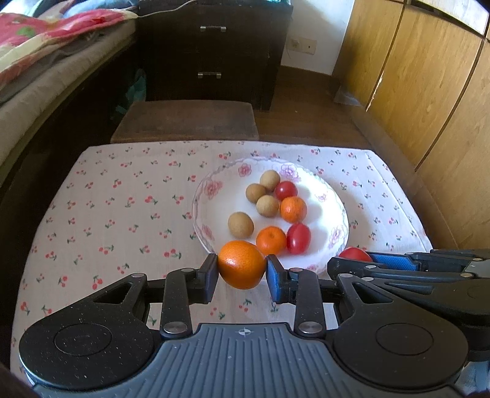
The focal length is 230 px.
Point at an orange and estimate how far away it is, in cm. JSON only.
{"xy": [240, 261], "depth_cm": 13.8}
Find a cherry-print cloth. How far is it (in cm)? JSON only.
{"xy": [118, 217], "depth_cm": 25.9}
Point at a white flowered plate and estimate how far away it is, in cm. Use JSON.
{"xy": [220, 194], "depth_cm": 28.8}
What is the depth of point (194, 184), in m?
0.314
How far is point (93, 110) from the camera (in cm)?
42.4
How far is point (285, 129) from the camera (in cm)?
89.1
